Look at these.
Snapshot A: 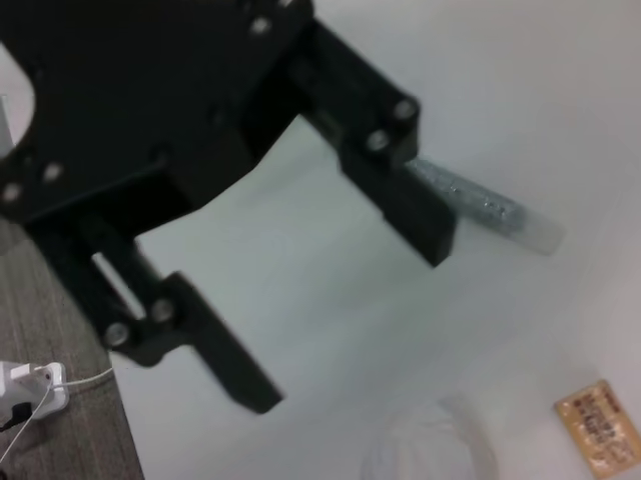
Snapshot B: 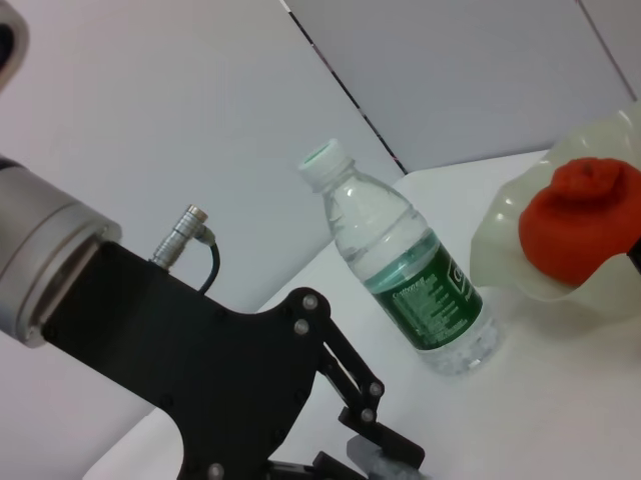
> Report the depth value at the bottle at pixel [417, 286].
About 38.7 cm.
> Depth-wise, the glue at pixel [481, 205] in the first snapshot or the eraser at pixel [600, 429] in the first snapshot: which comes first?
The eraser sits closer.
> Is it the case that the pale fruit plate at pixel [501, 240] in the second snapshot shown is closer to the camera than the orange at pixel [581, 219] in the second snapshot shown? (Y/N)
N
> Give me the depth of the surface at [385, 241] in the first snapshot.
The depth is 29.7 cm.
